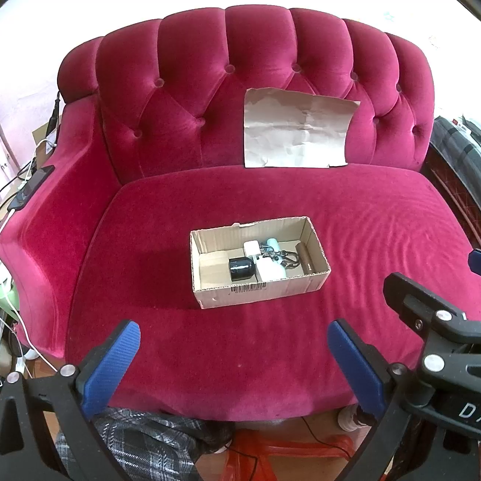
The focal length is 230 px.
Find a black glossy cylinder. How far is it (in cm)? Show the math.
Location: (241, 268)
Edges: (229, 270), (254, 266)
Size in pixels = sqrt((254 - 229)^2 + (270 - 266)^2) = 25 px
Real size: about 4.3 cm
Distance = focal length * real size / size in pixels = 230 * 4.3 / 25 = 39.6 cm
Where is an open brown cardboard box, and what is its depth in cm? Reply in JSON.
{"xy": [260, 261], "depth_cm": 37.6}
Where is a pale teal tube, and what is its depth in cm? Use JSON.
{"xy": [273, 242], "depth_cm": 41.6}
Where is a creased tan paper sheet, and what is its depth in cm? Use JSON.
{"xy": [295, 128], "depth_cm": 53.5}
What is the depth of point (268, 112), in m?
0.494
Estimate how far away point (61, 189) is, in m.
0.385
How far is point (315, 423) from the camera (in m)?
0.480
